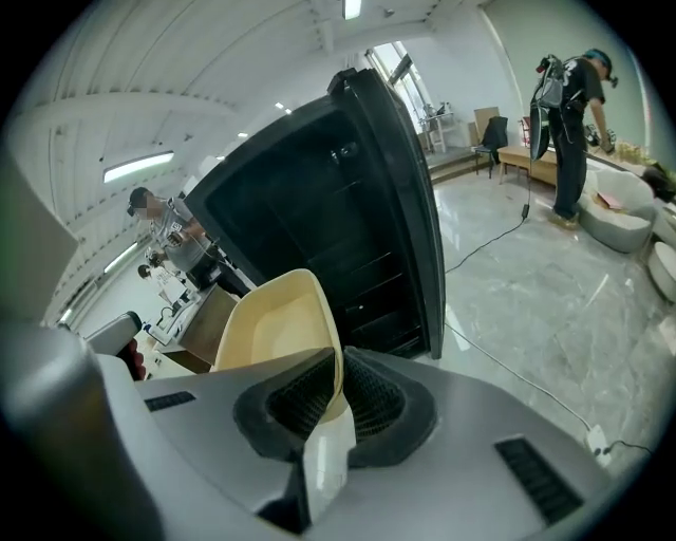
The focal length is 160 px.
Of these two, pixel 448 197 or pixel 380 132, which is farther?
pixel 448 197

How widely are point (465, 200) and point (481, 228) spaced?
26.58 inches

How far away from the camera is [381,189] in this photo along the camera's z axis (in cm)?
29.0

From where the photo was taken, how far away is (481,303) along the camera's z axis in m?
0.765

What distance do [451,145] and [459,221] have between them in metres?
2.667

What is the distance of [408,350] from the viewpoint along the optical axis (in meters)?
0.737

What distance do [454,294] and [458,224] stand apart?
0.856m

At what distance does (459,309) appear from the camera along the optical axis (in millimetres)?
822

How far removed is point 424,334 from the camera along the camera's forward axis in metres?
0.620

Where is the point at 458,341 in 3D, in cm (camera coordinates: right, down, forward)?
(64.2, 39.0, 70.0)

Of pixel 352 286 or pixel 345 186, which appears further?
pixel 352 286

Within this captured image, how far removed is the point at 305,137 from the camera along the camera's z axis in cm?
23.6

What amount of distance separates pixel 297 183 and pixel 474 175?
9.922 ft

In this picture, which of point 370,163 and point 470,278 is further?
point 470,278

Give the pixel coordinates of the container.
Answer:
(274, 336)

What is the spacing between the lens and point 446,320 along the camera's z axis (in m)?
0.821

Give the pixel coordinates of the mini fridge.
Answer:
(316,232)

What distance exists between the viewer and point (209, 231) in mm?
270

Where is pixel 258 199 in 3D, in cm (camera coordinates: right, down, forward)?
(-16.6, -14.3, 29.2)
